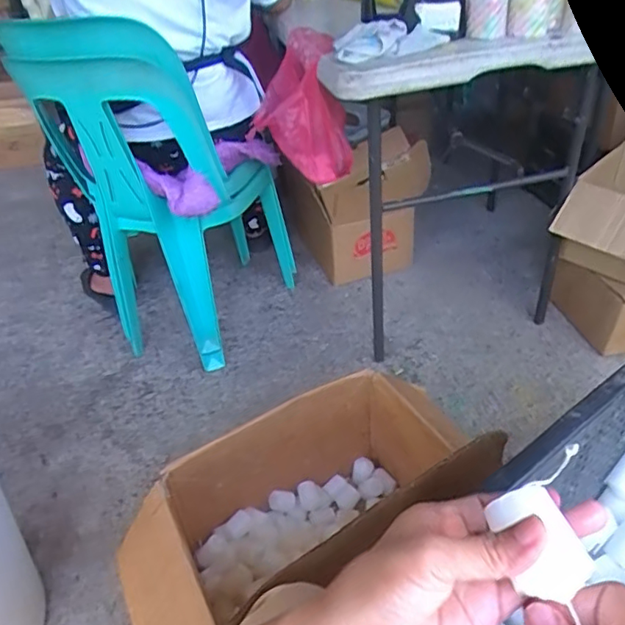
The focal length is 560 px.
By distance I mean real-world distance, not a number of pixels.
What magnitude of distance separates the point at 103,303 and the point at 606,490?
1.536 m

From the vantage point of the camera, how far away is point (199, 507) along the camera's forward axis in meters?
0.971

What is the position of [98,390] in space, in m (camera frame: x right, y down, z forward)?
(-0.567, 0.207, 1.483)

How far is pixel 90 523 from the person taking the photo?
116.5cm

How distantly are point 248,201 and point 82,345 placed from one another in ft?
2.423

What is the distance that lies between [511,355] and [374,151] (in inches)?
25.19

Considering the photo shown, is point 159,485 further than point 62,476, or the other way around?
point 62,476

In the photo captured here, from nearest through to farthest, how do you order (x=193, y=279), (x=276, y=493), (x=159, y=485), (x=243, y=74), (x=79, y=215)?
(x=159, y=485) < (x=276, y=493) < (x=243, y=74) < (x=193, y=279) < (x=79, y=215)

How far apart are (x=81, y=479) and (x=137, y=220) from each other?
0.598m

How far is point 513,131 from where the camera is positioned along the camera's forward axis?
1768 millimetres

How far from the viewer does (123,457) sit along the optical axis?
1.284 meters

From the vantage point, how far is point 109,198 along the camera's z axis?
1256 millimetres

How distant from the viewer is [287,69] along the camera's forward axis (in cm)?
116.9

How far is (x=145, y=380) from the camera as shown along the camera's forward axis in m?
1.462

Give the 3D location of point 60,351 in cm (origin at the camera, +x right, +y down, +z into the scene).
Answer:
(-75.0, 11.5, 166.9)

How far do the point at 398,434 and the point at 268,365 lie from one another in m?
0.534

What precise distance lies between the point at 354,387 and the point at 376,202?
0.401 m

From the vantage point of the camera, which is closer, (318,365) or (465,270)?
(318,365)

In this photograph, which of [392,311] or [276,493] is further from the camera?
[392,311]

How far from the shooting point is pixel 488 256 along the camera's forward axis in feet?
5.768

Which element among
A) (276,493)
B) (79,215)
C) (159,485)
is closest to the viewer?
(159,485)

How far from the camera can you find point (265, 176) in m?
1.369

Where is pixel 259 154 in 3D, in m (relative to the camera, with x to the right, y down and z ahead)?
(-0.119, -0.360, 1.274)
